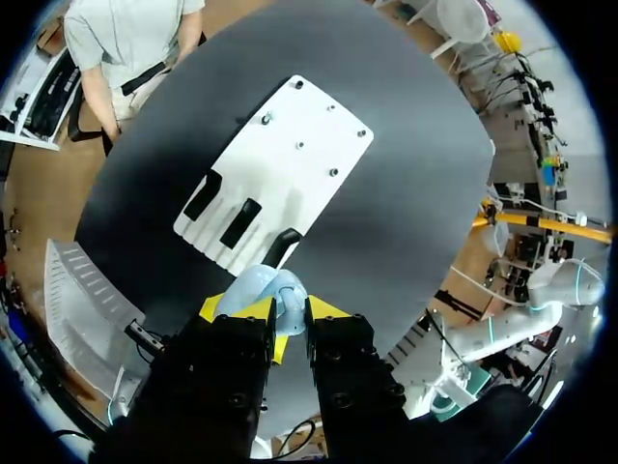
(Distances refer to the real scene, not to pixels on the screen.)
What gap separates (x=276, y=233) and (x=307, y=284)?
0.303 feet

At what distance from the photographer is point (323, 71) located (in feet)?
0.884

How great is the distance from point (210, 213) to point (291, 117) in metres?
0.175

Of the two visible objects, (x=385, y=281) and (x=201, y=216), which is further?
(x=385, y=281)

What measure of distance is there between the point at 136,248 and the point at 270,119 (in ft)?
0.939

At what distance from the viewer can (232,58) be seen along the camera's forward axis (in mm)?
242

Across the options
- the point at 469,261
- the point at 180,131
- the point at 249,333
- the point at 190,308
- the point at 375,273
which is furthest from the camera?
the point at 469,261

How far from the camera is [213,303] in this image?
0.394ft

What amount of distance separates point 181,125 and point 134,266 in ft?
0.773

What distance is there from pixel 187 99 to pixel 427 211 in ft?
1.497

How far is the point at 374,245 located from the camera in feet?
1.029

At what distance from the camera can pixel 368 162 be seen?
298 mm

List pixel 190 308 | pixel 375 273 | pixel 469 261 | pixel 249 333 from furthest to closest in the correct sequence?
1. pixel 469 261
2. pixel 375 273
3. pixel 190 308
4. pixel 249 333

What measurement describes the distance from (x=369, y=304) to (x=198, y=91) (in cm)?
45.6

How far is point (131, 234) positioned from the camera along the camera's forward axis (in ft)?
0.806

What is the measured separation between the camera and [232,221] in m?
0.249

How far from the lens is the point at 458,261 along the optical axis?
4.181 feet

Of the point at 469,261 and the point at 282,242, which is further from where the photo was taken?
the point at 469,261

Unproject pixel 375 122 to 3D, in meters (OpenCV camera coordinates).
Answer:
(0.129, -0.172, 0.294)

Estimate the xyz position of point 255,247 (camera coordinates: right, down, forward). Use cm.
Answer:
(-5.8, 3.1, 27.5)

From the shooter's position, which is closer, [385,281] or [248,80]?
[248,80]

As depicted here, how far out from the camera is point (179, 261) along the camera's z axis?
265mm

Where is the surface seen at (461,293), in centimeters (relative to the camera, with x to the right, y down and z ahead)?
(145.1, 60.4, 131.4)
